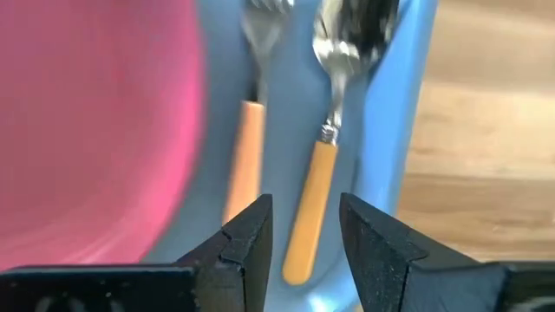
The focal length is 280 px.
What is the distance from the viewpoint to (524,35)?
0.17m

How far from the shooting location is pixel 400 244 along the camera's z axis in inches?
2.64

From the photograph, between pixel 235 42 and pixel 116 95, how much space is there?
6.6 centimetres

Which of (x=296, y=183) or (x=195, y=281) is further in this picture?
(x=296, y=183)

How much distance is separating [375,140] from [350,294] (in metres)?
0.10

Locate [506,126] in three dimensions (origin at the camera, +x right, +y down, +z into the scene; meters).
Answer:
(0.151, -0.020, 0.189)

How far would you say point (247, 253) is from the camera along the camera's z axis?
6.1 centimetres

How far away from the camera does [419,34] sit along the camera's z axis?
13.8 cm

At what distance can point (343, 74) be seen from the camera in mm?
157

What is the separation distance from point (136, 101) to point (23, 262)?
0.10 metres

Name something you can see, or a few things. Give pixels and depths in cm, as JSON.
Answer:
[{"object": "spoon", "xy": [334, 130], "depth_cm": 16.5}, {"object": "fork", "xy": [247, 139], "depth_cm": 14.9}]

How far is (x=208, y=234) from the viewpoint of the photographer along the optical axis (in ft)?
0.56

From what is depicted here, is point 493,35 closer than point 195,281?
No

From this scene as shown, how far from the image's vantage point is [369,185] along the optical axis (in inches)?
6.47

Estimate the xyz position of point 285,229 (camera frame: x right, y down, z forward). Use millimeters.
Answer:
(1, 46, 178)

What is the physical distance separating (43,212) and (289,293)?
0.15m

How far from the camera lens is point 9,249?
0.14m

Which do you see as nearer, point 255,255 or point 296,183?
point 255,255
